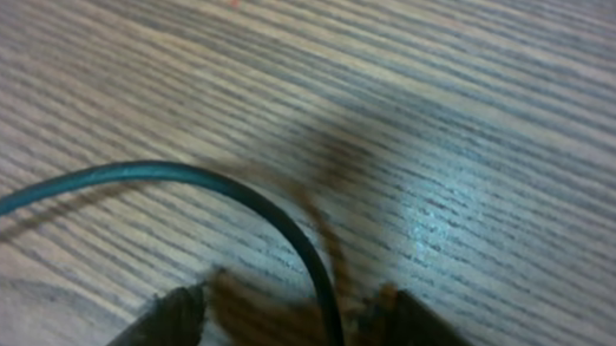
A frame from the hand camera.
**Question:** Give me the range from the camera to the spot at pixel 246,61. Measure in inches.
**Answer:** Its depth is about 4.5 in.

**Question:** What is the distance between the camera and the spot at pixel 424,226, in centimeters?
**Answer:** Roughly 10.3 cm.

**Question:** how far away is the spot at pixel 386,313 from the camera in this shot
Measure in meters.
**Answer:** It's 0.101 m away.

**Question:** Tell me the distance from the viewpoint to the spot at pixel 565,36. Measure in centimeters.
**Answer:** It's 10.6 cm away.

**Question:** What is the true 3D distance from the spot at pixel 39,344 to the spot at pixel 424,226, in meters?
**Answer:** It comes to 0.115 m.

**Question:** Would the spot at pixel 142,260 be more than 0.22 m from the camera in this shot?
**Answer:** No.

